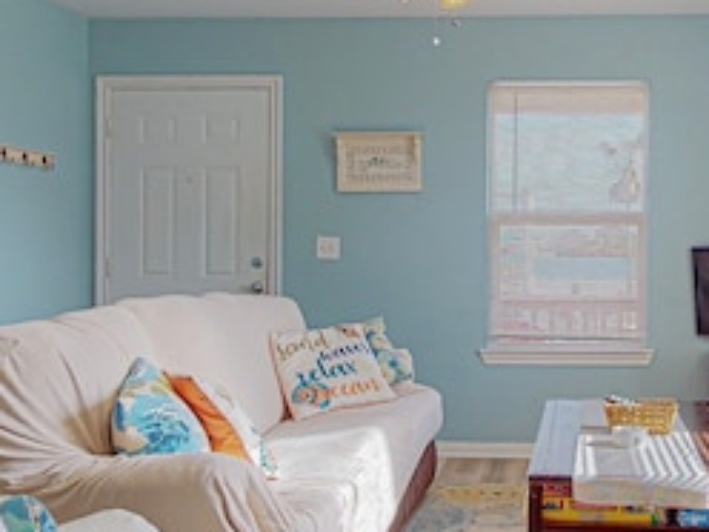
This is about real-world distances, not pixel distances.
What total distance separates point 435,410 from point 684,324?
1601 millimetres

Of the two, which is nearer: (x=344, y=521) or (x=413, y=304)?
(x=344, y=521)

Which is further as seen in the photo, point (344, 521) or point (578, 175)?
point (578, 175)

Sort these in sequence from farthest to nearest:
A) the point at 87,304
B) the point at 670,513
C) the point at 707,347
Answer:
the point at 87,304, the point at 707,347, the point at 670,513

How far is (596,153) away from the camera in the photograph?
457 centimetres

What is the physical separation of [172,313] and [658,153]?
2778mm

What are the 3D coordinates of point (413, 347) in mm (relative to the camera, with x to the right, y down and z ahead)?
(352, 460, 4776)

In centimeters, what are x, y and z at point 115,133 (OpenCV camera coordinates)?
(-135, -78, 516)

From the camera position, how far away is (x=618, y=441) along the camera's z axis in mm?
2525

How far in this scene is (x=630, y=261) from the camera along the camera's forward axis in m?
4.54

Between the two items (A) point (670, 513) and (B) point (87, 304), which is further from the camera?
(B) point (87, 304)

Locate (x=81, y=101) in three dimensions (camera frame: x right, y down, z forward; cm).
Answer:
(-153, -95, 510)

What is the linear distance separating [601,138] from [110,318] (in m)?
2.93

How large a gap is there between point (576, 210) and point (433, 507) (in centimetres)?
186

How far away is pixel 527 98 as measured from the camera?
462 centimetres

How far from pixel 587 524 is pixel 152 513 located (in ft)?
3.65

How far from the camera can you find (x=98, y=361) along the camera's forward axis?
2515mm

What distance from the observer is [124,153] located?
516 centimetres

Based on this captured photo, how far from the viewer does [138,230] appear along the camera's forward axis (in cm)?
514

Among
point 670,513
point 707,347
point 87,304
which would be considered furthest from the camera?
point 87,304

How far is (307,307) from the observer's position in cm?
493

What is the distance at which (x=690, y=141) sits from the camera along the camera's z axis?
4.42 m

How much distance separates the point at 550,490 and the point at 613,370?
7.93 ft
